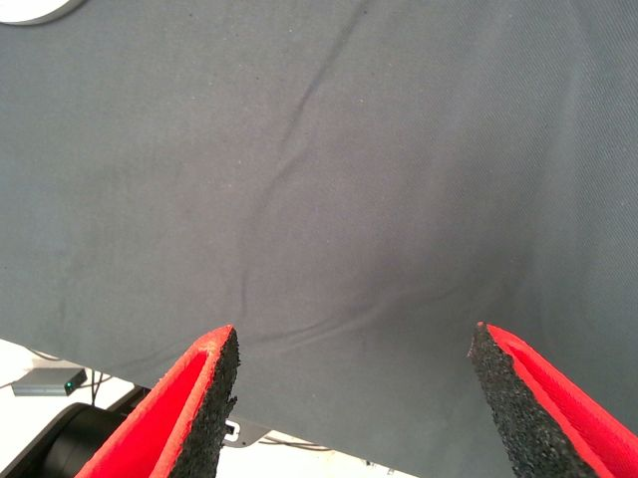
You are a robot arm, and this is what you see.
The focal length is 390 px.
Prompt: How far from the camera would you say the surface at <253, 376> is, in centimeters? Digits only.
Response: 25.4

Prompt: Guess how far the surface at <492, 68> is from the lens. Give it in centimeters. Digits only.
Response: 18.7

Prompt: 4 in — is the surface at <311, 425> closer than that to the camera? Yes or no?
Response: no

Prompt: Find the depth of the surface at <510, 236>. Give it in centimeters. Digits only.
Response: 20.8

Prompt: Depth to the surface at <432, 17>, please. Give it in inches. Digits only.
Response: 7.2

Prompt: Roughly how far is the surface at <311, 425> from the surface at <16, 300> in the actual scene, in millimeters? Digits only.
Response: 219

